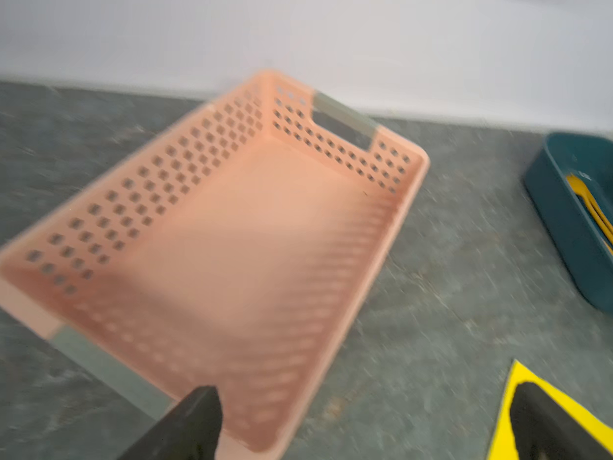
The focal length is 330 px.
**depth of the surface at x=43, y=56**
~45.5 cm.

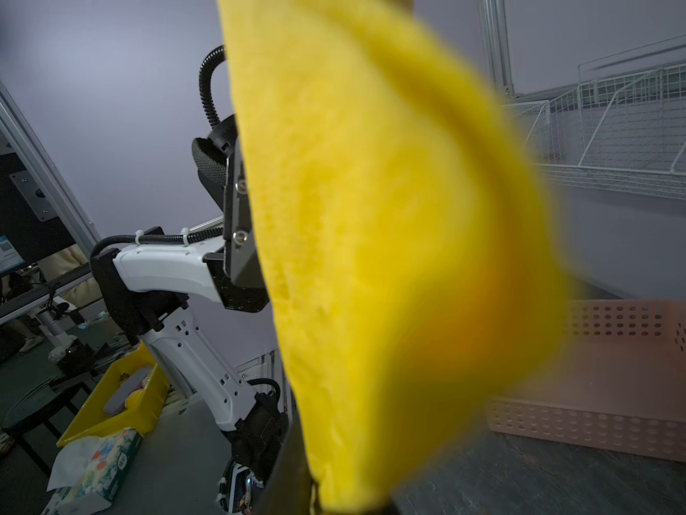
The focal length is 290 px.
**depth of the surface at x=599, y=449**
~42.8 cm.

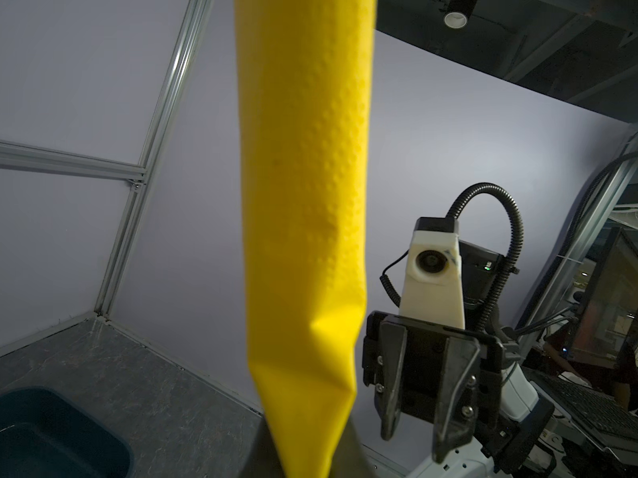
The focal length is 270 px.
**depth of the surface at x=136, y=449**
~8.1 cm.

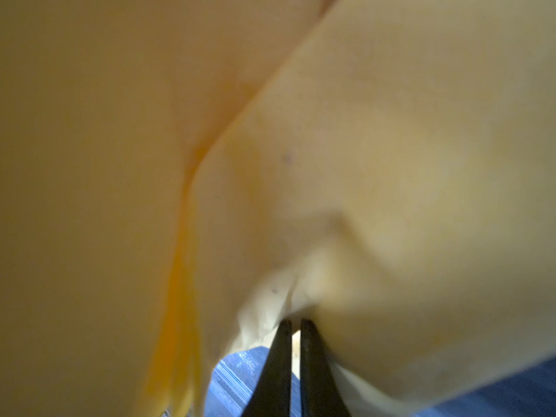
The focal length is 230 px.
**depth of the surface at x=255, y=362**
~16.9 cm.

